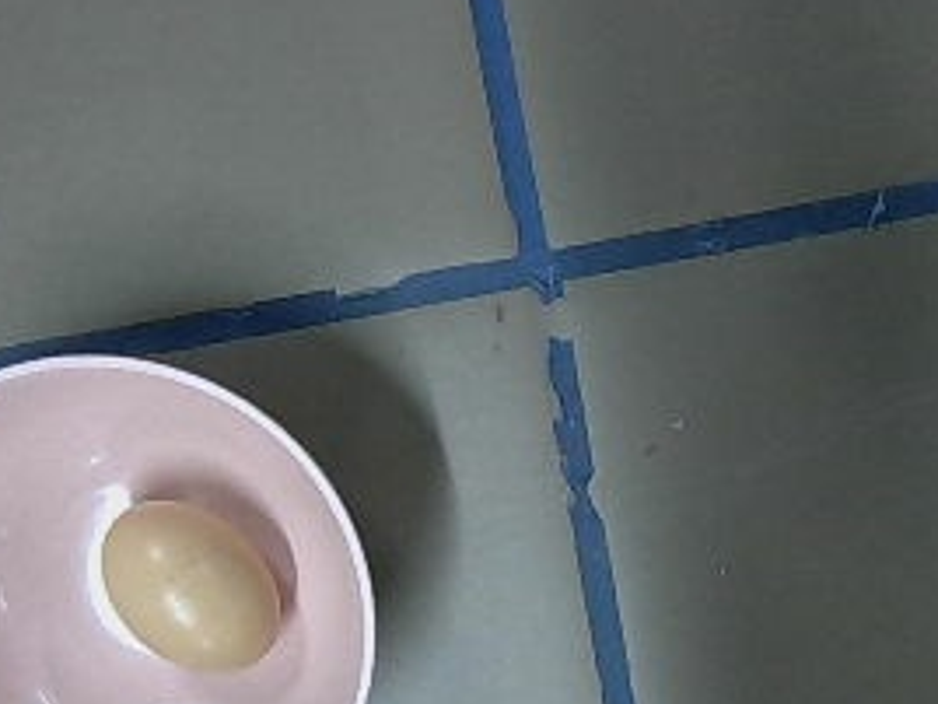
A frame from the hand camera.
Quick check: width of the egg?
Roughly 2.2 inches.
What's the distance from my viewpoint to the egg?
Roughly 18.3 inches.
